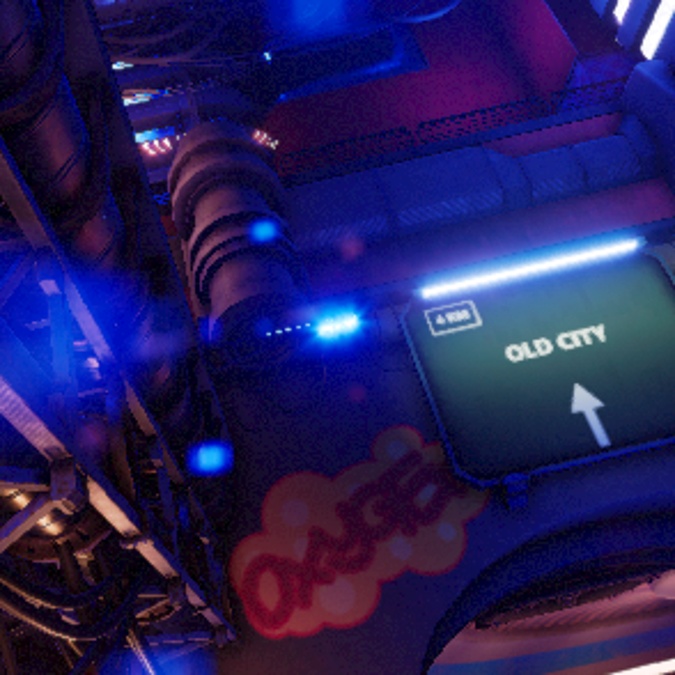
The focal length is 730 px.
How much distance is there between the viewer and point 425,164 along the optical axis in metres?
26.7

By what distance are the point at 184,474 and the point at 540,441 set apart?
32.9 ft

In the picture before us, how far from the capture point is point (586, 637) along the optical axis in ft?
159

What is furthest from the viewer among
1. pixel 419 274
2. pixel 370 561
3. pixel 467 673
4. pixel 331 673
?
pixel 467 673

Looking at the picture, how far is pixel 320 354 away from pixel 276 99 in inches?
964

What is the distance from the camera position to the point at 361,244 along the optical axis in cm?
2573

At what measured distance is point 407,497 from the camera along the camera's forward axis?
19511 millimetres

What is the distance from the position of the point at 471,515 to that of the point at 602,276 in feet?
26.1

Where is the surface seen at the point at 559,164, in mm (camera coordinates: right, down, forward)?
(7495, -6048, 26753)

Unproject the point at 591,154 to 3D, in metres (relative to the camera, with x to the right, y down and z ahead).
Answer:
(8.62, -6.38, 26.97)

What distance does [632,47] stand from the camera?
3409 centimetres

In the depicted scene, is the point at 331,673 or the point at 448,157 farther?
the point at 448,157

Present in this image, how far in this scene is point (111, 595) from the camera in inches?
345

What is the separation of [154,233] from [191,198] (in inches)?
424

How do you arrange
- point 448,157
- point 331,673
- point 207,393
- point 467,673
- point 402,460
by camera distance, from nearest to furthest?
point 207,393
point 331,673
point 402,460
point 448,157
point 467,673

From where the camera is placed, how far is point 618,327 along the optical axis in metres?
21.3

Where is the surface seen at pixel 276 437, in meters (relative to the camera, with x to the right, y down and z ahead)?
(-1.78, 2.74, 20.20)

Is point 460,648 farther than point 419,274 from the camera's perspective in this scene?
Yes

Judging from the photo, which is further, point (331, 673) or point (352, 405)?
point (352, 405)

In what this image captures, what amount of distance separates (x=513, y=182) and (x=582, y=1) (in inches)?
643

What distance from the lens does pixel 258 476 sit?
19.7m

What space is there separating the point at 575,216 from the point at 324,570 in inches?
597

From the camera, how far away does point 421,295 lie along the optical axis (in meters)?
21.0
